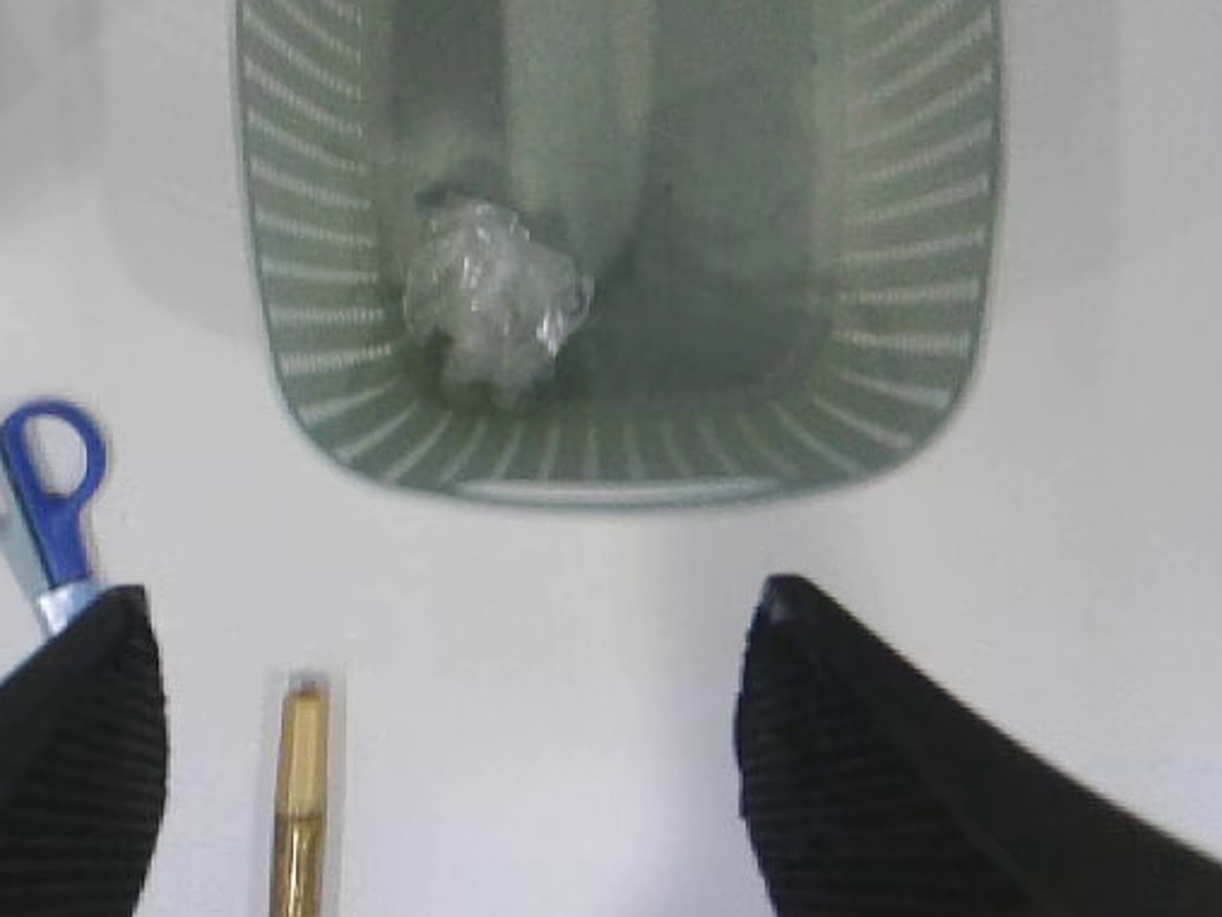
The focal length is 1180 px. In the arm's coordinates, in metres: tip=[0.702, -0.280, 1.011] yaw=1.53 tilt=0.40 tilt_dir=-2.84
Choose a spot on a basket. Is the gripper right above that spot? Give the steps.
Basket: at (886, 222)
Spot straight below the gripper: (528, 439)
Error right in the picture ≈ 0.088 m
Error up in the picture ≈ 0.053 m
Picture right, in the arm's axes = (cos(yaw), sin(yaw)) = (cos(1.53), sin(1.53)) = (0.041, 0.999)
Picture up, in the arm's axes = (-sin(yaw), cos(yaw)) = (-0.999, 0.041)
Move = error right × picture right + error up × picture up = 0.088 × (0.041, 0.999) + 0.053 × (-0.999, 0.041) = (-0.049, 0.090) m
Target = tip + move = (0.702, -0.280) + (-0.049, 0.090) = (0.653, -0.190) m
Distance to move = √((-0.049)² + 0.090²) = 0.102 m
Lined up (within 0.02 m)? 0.102 ≥ 0.02, so no
